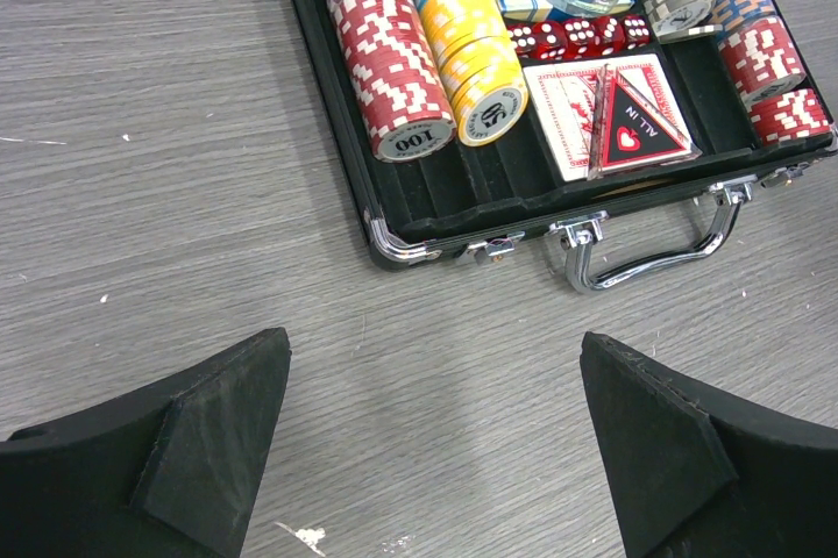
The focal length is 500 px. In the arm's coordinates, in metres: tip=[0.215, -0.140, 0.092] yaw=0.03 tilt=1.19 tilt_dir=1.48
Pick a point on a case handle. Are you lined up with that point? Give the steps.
Case handle: pixel (731, 192)
Where the gripper would land, going straight down: (382, 373)
Error right in the image ≈ 0.180 m
Error up in the image ≈ 0.098 m
Image right, in the arm's axes = (cos(yaw), sin(yaw)) = (cos(0.03), sin(0.03)) = (1.000, 0.030)
Image up, in the arm's axes = (-sin(yaw), cos(yaw)) = (-0.030, 1.000)
Move = error right × image right + error up × image up = 0.180 × (1.000, 0.030) + 0.098 × (-0.030, 1.000) = (0.177, 0.103) m
New position = tip + move = (0.215, -0.140) + (0.177, 0.103) = (0.392, -0.037) m
Length of the move = √(0.177² + 0.103²) = 0.205 m
Lined up (within 0.02 m)? 0.205 ≥ 0.02, so no
